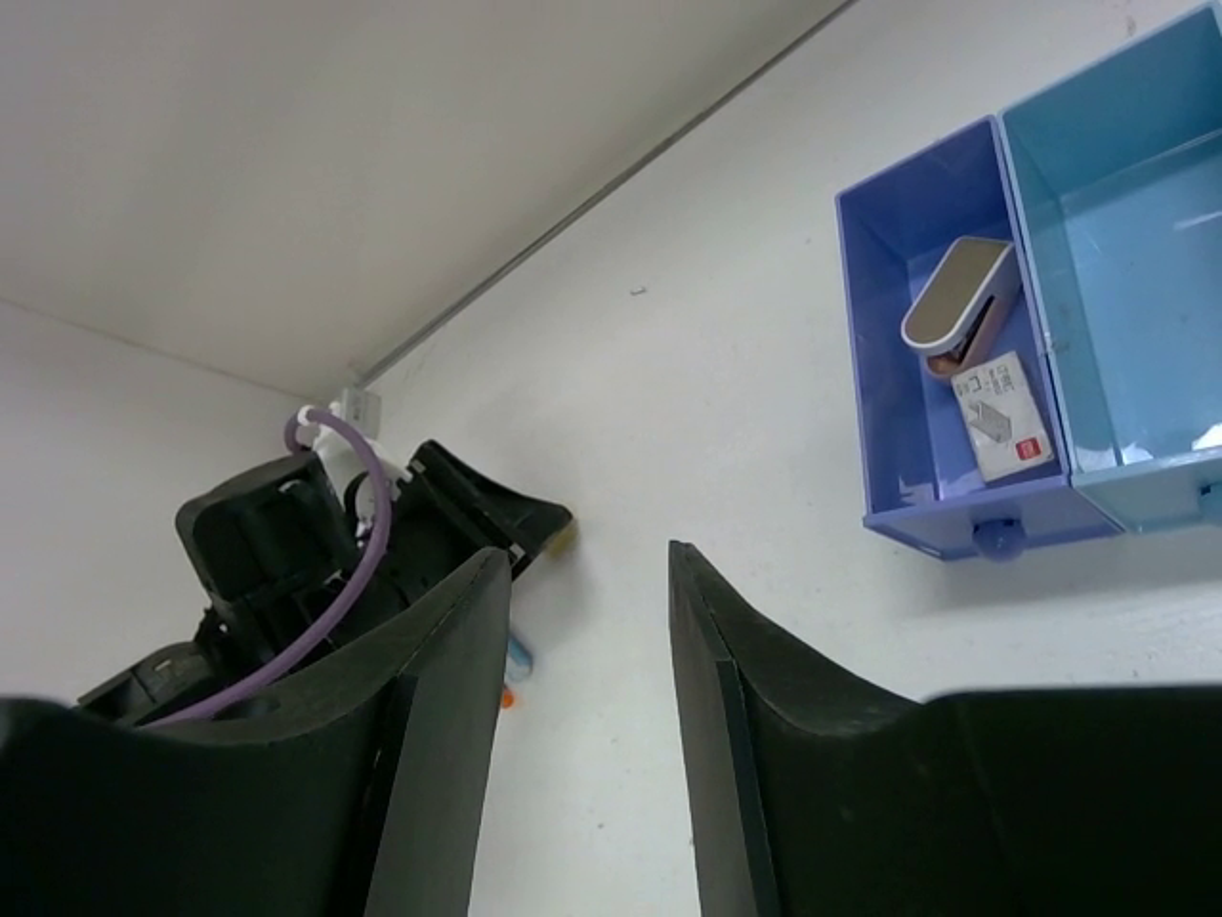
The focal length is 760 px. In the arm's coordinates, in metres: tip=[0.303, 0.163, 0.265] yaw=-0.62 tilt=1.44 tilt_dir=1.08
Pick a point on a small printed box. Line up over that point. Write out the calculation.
Small printed box: pixel (1003, 413)
Where the gripper would land: (1042, 715)
Error right in the image ≈ 0.025 m (as if seen from straight overhead; perspective puts the point's pixel left of the landing spot)
Error up in the image ≈ 0.118 m
Image right, in the arm's axes = (cos(yaw), sin(yaw)) = (cos(-0.62), sin(-0.62)) = (0.814, -0.581)
Image up, in the arm's axes = (-sin(yaw), cos(yaw)) = (0.581, 0.814)
Move = error right × image right + error up × image up = 0.025 × (0.814, -0.581) + 0.118 × (0.581, 0.814) = (0.089, 0.082) m
New position = tip + move = (0.303, 0.163) + (0.089, 0.082) = (0.392, 0.245) m
Length of the move = √(0.089² + 0.082²) = 0.121 m
Already lined up (within 0.02 m)? 0.121 ≥ 0.02, so no
